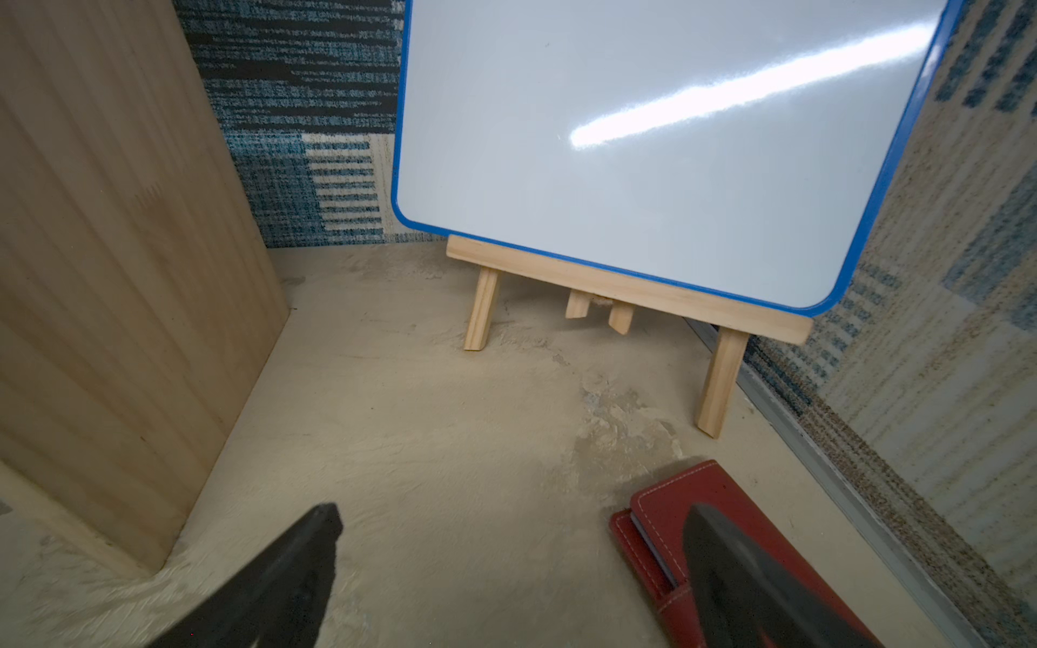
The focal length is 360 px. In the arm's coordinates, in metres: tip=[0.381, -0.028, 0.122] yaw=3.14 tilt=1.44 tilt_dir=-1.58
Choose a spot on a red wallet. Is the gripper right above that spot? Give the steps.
Red wallet: pixel (660, 507)
Spot straight below the gripper: below the picture
Error right in the picture ≈ 0.079 m
Error up in the picture ≈ 0.057 m
Picture right, in the arm's axes = (cos(yaw), sin(yaw)) = (cos(3.14), sin(3.14)) = (-1.000, 0.002)
Picture up, in the arm's axes = (-sin(yaw), cos(yaw)) = (-0.002, -1.000)
Move = error right · picture right + error up · picture up = 0.079 · (-1.000, 0.002) + 0.057 · (-0.002, -1.000) = (-0.079, -0.057) m
New position = tip + move = (0.381, -0.028) + (-0.079, -0.057) = (0.302, -0.085) m
Distance to move = √((-0.079)² + (-0.057)²) = 0.097 m
Lined up (within 0.02 m)? 0.097 ≥ 0.02, so no
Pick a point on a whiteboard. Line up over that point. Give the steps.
Whiteboard: pixel (678, 142)
Spot straight below the gripper: below the picture
Error right in the picture ≈ 0.093 m
Error up in the picture ≈ 0.180 m
Picture right, in the arm's axes = (cos(yaw), sin(yaw)) = (cos(3.14), sin(3.14)) = (-1.000, 0.002)
Picture up, in the arm's axes = (-sin(yaw), cos(yaw)) = (-0.002, -1.000)
Move = error right · picture right + error up · picture up = 0.093 · (-1.000, 0.002) + 0.180 · (-0.002, -1.000) = (-0.093, -0.180) m
New position = tip + move = (0.381, -0.028) + (-0.093, -0.180) = (0.288, -0.208) m
Distance to move = √((-0.093)² + (-0.180)²) = 0.203 m
Lined up already (within 0.02 m)? 0.203 ≥ 0.02, so no
